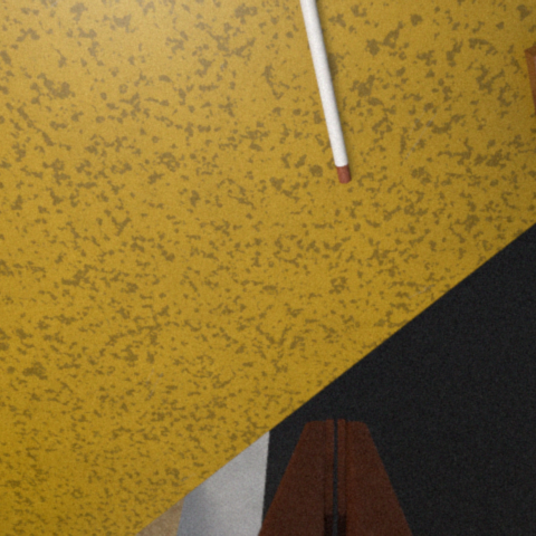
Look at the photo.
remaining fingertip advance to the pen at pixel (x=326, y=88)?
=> 11.6 in
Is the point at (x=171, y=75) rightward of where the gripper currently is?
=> no
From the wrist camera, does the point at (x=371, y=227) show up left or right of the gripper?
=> right
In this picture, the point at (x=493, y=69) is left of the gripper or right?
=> right
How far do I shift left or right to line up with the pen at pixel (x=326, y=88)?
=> left 0.3 in
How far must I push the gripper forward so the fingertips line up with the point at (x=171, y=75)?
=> 11.8 in
